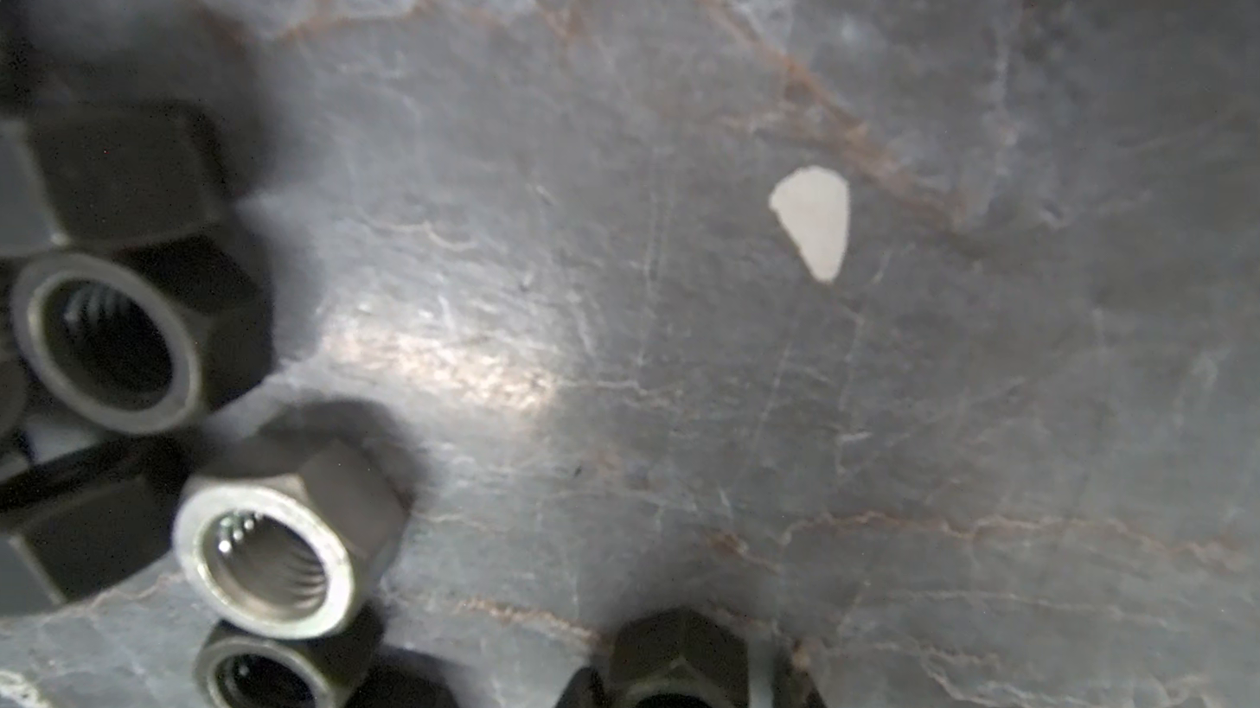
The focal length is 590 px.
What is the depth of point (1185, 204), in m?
0.07
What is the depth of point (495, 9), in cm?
6.2
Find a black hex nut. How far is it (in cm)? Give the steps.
Position in the image: (61, 531)
Edge pixels: (44, 464), (93, 594)
Span in pixels = √((93 - 44)² + (594 - 464)²) = 139 px
Real span ≈ 1.7 cm
Depth = focal length · real span / span in pixels = 590 · 1.7 / 139 = 7.2 cm
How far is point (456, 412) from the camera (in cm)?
8.0
